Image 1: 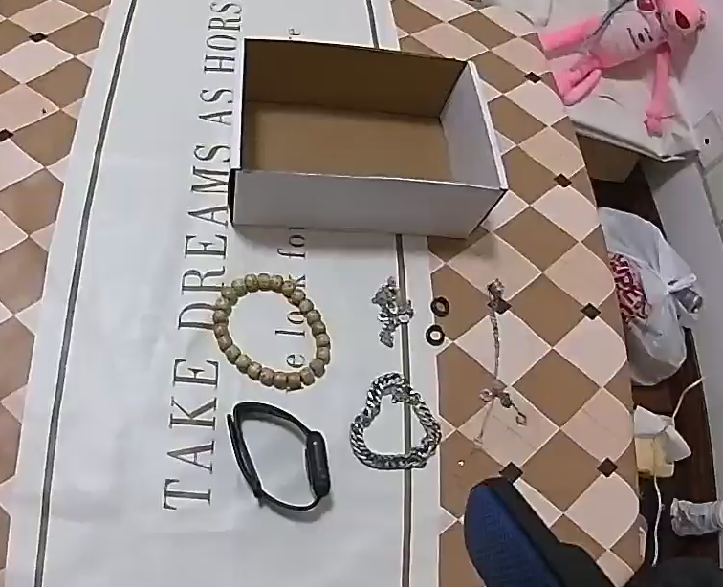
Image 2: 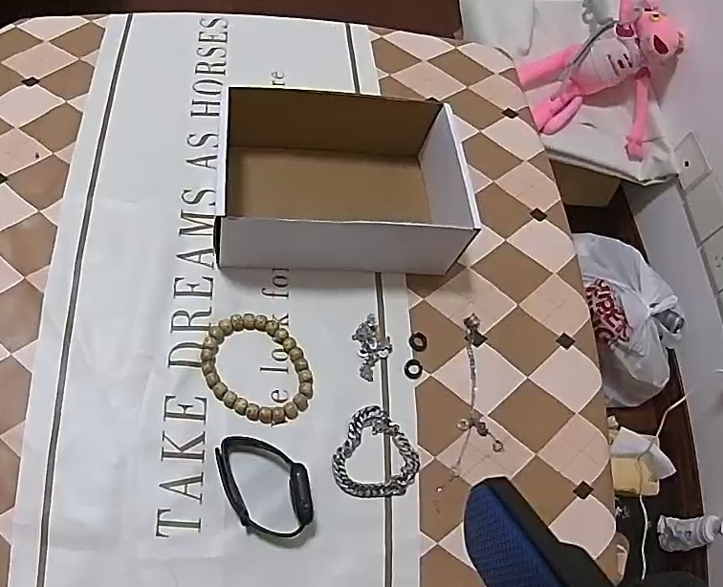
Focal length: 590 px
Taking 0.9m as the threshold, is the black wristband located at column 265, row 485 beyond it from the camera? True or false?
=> False
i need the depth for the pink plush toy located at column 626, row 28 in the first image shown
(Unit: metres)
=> ~0.893m
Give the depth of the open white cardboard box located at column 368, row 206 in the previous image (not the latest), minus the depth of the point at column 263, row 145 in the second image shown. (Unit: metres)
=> -0.087m
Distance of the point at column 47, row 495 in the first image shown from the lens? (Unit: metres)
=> ~0.305m
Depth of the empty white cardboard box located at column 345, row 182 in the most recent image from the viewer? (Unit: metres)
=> ~0.485m
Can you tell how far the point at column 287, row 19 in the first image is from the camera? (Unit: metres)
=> ~0.505m
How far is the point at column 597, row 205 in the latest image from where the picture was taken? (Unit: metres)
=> ~1.071m
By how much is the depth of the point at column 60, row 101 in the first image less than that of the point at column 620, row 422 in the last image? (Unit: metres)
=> 0.544m
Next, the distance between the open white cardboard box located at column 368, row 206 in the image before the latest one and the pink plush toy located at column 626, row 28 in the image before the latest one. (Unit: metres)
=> ~0.807m
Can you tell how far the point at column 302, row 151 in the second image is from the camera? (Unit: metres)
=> ~0.489m
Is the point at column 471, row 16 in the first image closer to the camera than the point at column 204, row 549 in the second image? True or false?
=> False
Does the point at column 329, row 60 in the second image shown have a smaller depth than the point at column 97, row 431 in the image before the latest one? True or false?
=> False
